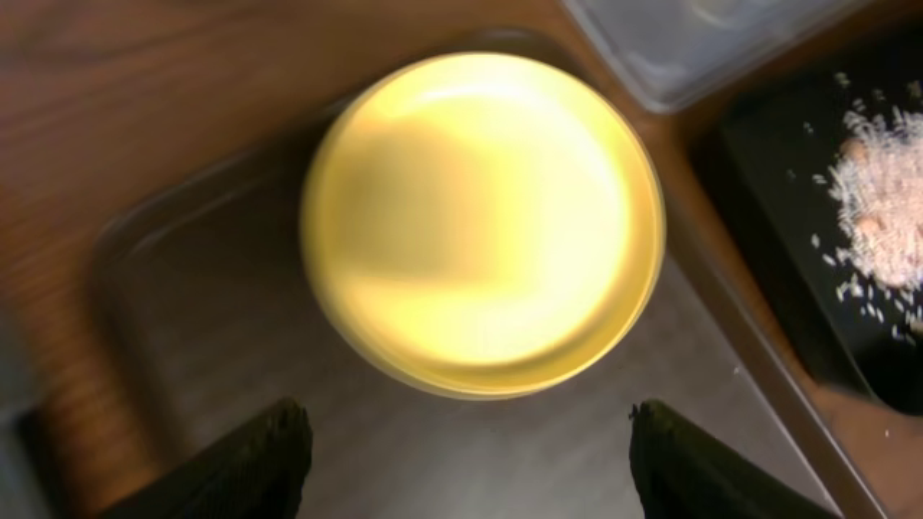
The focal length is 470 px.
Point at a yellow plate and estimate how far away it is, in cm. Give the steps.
Location: (482, 203)
Edge pixels: (302, 225), (664, 225)
Span in the image = 664 - 302 = 362 px
Real span: about 19.2 cm
Distance = focal length * real span / span in the image = 470 * 19.2 / 362 = 24.9 cm
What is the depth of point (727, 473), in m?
0.065
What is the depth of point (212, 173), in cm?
25.6
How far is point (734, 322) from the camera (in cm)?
26.5
